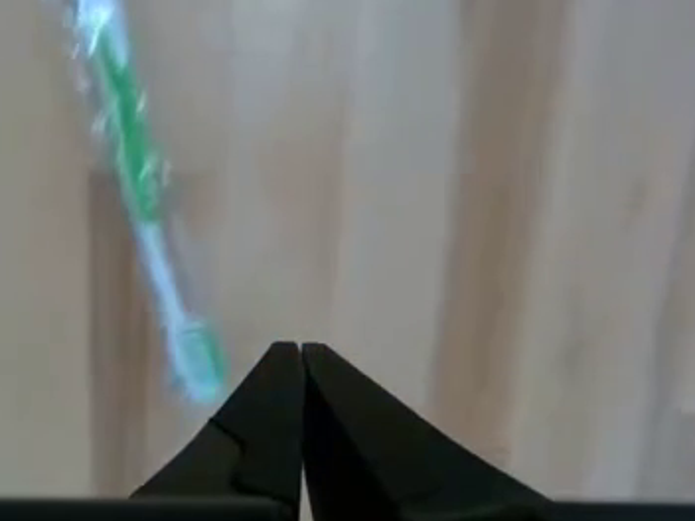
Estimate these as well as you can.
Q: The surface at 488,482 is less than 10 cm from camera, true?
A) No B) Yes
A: B)
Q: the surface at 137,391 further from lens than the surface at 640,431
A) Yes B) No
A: B)
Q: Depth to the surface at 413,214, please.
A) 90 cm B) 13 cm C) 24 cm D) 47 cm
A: C)
